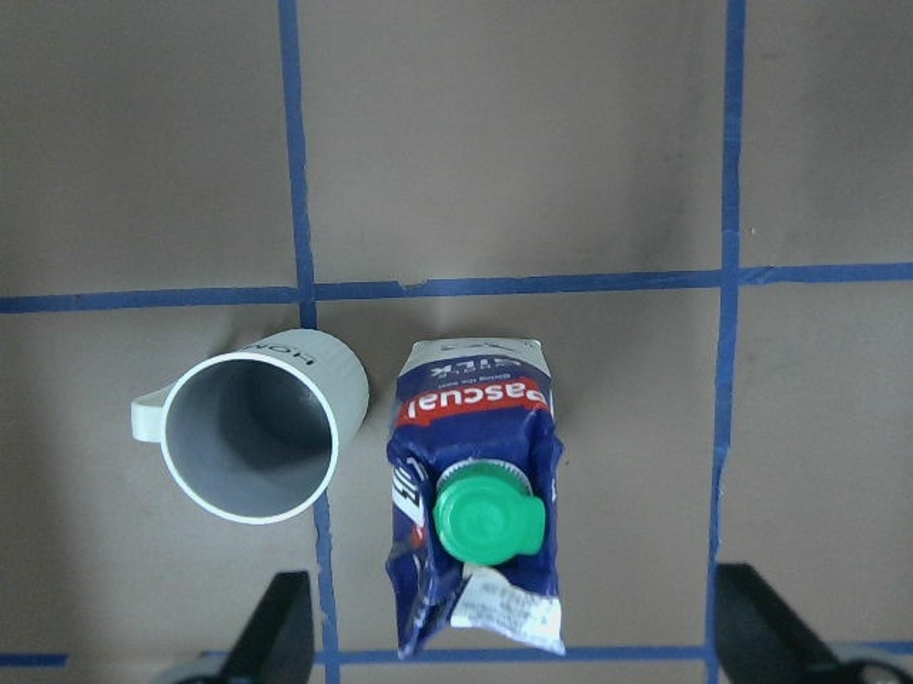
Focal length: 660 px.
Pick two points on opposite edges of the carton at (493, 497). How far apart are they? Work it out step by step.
Actual size ≈ 6.4 cm
Edges: (392, 498), (555, 497)
Apparent size = √((555 - 392)² + (498 - 497)²) = 163 px
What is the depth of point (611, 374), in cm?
39.1
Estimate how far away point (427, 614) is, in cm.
23.5
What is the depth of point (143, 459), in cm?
41.0
